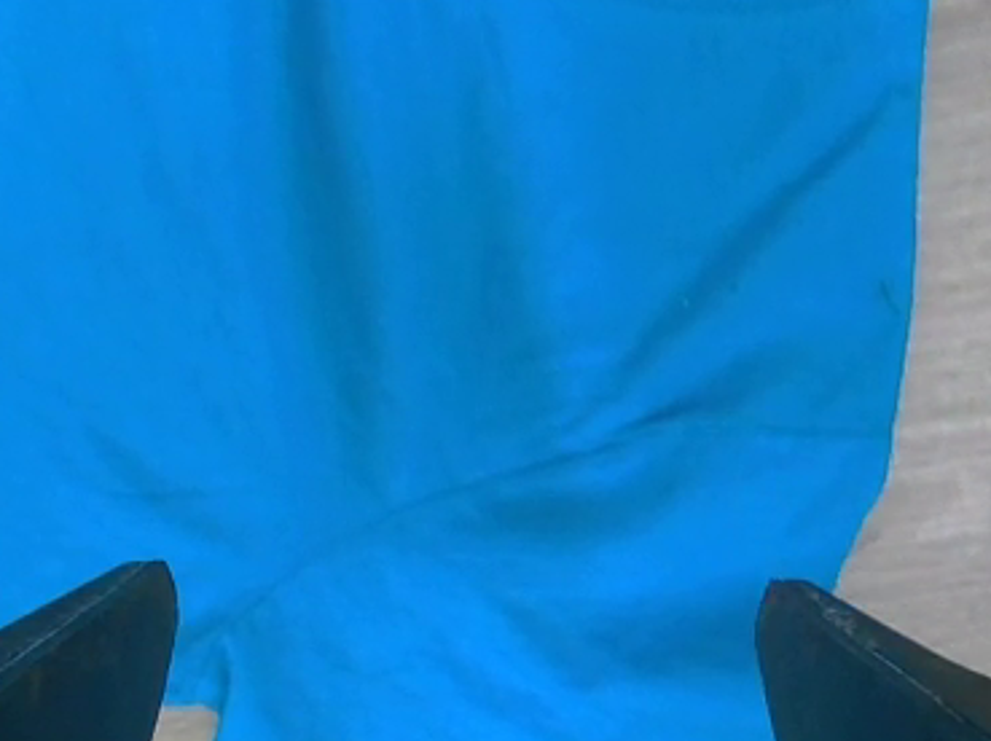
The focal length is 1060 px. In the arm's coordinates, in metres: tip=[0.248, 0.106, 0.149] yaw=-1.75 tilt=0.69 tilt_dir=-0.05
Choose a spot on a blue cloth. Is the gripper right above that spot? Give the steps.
Blue cloth: pixel (371, 226)
Spot straight below the gripper: (519, 446)
Gap right in the image ≈ -0.039 m
Gap up in the image ≈ 0.056 m
Image right, in the arm's axes = (cos(yaw), sin(yaw)) = (cos(-1.75), sin(-1.75)) = (-0.178, -0.984)
Image up, in the arm's axes = (-sin(yaw), cos(yaw)) = (0.984, -0.178)
Move = gap right × image right + gap up × image up = -0.039 × (-0.178, -0.984) + 0.056 × (0.984, -0.178) = (0.062, 0.028) m
New position = tip + move = (0.248, 0.106) + (0.062, 0.028) = (0.310, 0.134) m
Length of the move = √(0.062² + 0.028²) = 0.068 m
Lined up (within 0.02 m)? 0.068 ≥ 0.02, so no
